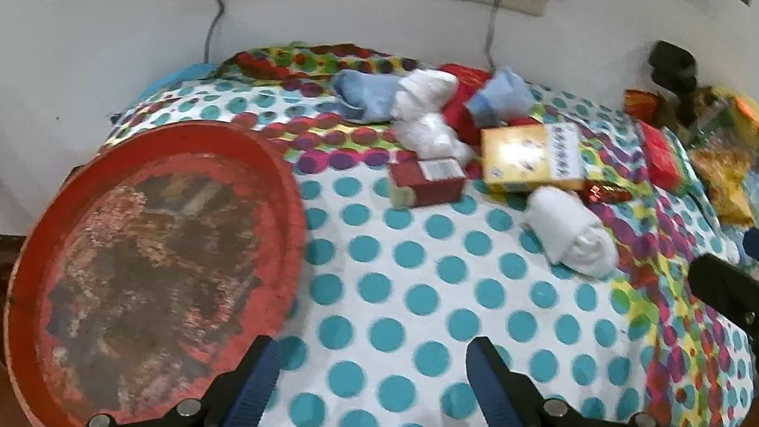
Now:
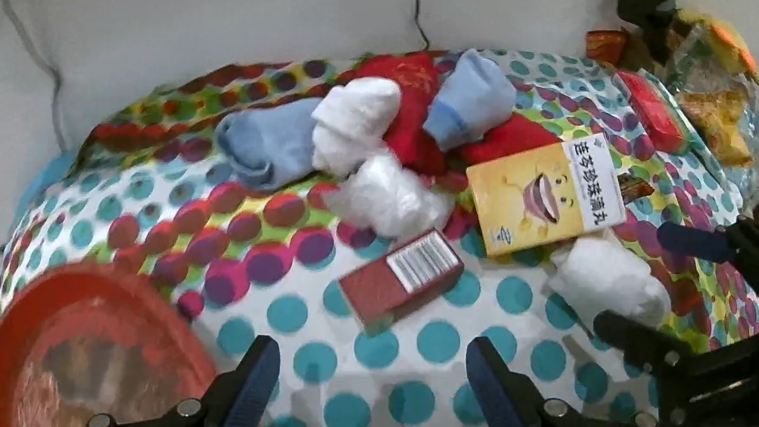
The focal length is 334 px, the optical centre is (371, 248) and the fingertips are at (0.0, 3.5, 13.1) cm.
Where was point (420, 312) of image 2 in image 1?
[433, 207]
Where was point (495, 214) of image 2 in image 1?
[494, 158]
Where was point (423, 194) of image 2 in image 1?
[454, 139]
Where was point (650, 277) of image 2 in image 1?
[595, 224]
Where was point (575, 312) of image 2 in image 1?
[541, 243]
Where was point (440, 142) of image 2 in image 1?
[474, 117]
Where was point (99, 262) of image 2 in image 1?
[231, 125]
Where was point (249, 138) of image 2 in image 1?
[355, 86]
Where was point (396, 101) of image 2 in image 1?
[454, 88]
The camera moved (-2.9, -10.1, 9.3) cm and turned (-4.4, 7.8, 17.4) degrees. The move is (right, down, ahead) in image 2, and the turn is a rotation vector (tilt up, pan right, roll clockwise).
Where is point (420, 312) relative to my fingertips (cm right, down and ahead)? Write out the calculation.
In image 1: (433, 207)
Lens distortion: small
With the camera's turn undone = (433, 207) rotated by (4.4, -7.8, -17.4) degrees = (369, 172)
Parallax in y = 172 - 312 = -140 px
Pixels from centre = 172 - 248 = -76 px
Depth = (focal length * move down - pixels from centre * move ahead) / parallax = (334 * (-10.1) - (-76) * 9.3) / (-140) = (-3373.4 - (-706.8)) / (-140) = -2666.6 / (-140) = 19.0 cm
Right of the camera = (x - centre x) * depth / focal length = (420 - 371) * 19.0 / 334 = 2.8 cm
Down from the camera = (y - centre y) * depth / focal length = (312 - 248) * 19.0 / 334 = 3.6 cm
Offset = (right, down, depth) - fingertips = (2.8, 3.6, 19.0) - (0.0, 3.5, 13.1) = (2.8, 0.1, 5.9) cm
Is that point where the fingertips would close? no
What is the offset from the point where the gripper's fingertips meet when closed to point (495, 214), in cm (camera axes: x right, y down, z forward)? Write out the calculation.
In image 1: (494, 158)
Lens distortion: too large to triangulate
Depth ~ 17.4 cm
Right of the camera ~ 6.8 cm
Down from the camera ~ -1.9 cm
Offset = (right, down, depth) - fingertips = (6.8, -1.9, 17.4) - (0.0, 3.5, 13.1) = (6.8, -5.4, 4.3) cm
Is that point where the fingertips would close? no
